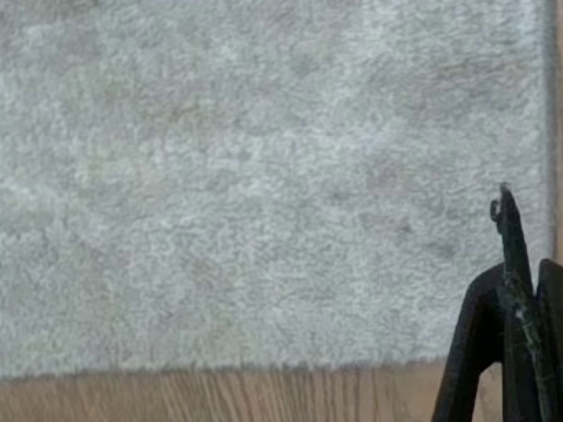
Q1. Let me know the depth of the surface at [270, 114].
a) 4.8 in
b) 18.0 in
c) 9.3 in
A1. b) 18.0 in

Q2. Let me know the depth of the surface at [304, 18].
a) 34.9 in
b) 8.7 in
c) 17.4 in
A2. c) 17.4 in

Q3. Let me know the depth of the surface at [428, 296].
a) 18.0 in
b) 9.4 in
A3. a) 18.0 in

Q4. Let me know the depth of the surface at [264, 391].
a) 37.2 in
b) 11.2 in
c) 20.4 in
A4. c) 20.4 in

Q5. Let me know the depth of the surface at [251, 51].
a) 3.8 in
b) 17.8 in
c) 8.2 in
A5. b) 17.8 in

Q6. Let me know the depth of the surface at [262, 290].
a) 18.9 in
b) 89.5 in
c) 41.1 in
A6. a) 18.9 in

